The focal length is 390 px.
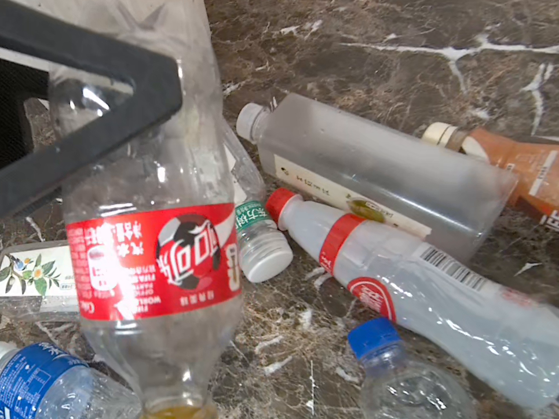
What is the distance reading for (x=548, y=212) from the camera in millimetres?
299

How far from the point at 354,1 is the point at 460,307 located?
1.093 feet

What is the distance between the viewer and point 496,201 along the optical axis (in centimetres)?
28.0

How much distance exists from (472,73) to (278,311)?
261 mm

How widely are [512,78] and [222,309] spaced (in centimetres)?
36.0

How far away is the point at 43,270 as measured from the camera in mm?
286

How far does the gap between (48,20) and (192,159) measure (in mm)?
55

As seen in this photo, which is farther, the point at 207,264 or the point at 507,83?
the point at 507,83

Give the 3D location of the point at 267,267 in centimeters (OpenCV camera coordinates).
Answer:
(-1.2, 4.1, 29.5)

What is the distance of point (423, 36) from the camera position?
0.425 metres

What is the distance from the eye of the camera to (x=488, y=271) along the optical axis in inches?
12.52

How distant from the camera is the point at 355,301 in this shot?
31.6 centimetres

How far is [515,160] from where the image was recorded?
0.308 m

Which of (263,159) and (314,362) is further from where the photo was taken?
(263,159)

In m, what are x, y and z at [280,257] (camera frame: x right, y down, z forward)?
(-0.002, 0.034, 0.296)

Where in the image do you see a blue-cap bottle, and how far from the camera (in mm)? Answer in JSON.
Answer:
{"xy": [428, 409], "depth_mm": 236}

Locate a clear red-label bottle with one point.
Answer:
(152, 257)

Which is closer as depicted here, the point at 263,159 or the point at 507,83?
the point at 263,159

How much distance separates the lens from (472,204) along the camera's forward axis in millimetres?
282
